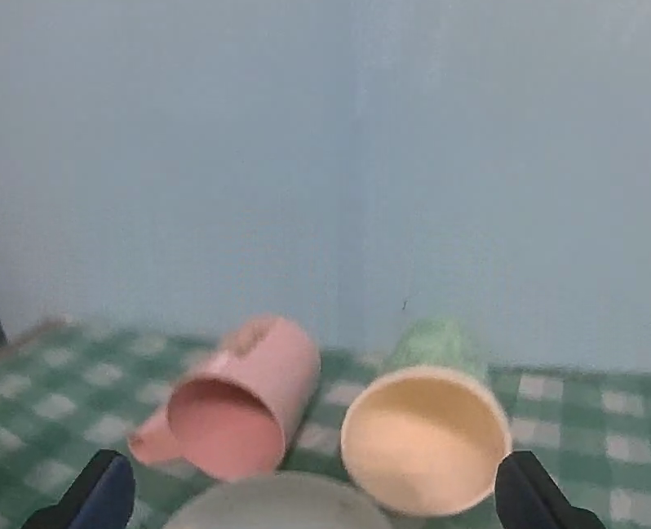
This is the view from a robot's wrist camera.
Question: Tell me the distance from the viewpoint to the green paper cup.
Answer: The green paper cup sits about 0.287 metres away.

Question: Where in the image can you see the pink mug?
Answer: [247, 415]

Question: Compute the depth of the point at [273, 357] in camera coordinates.
Answer: Around 0.289 metres.

Question: Check if the point at [130, 335] is closer to camera than the point at [576, 440].
Answer: No

